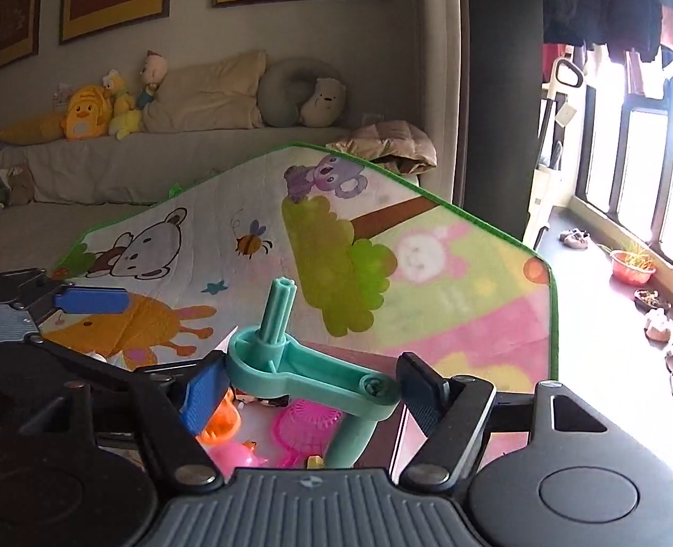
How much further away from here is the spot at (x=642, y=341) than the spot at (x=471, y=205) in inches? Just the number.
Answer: 15.9
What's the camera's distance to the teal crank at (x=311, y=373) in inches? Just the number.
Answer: 5.2
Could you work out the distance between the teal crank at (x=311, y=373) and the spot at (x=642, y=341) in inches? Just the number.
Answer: 79.2
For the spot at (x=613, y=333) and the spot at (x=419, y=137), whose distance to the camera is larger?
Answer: spot at (x=613, y=333)
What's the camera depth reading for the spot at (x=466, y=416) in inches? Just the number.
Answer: 3.0
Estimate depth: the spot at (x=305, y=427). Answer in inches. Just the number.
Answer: 13.8
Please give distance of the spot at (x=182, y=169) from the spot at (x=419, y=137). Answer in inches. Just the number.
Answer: 34.9
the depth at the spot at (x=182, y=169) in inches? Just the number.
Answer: 52.1
